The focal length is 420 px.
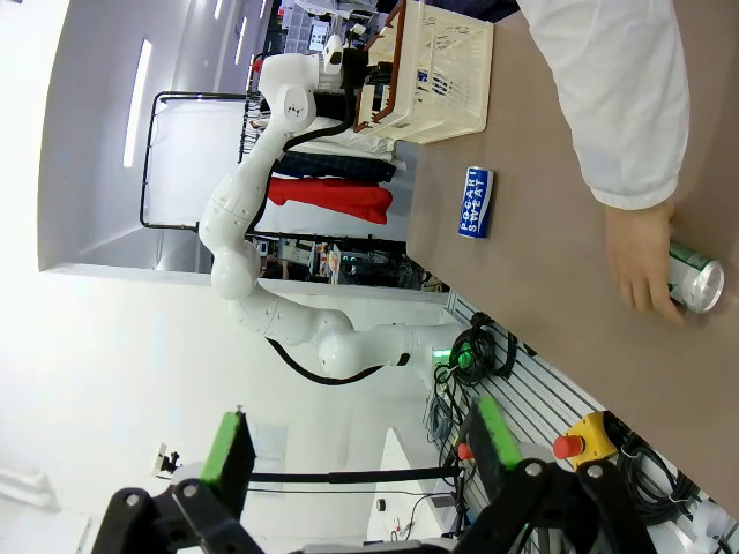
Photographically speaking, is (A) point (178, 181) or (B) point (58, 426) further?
(A) point (178, 181)

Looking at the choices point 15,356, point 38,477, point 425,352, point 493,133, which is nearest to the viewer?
point 493,133

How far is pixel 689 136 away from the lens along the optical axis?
1.073ft

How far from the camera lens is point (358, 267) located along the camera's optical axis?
411.1cm

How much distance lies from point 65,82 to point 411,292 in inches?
91.46

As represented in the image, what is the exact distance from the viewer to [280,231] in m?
2.715

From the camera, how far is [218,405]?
191.8 cm

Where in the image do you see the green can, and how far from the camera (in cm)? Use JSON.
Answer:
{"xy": [695, 278], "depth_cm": 29.2}

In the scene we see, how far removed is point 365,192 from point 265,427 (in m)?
1.344

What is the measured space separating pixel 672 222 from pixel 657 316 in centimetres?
10.5

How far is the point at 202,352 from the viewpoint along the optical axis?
1.839 m

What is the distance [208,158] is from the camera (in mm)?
2524

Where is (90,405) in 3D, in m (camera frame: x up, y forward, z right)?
(-0.637, 1.796, -1.489)

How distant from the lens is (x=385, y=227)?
2.811 metres

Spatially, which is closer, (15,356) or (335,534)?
(15,356)

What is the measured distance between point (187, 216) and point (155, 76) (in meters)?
1.580

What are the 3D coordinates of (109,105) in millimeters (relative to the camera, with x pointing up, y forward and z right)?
(1218, 2222, -1761)

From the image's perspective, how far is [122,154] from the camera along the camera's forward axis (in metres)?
2.630
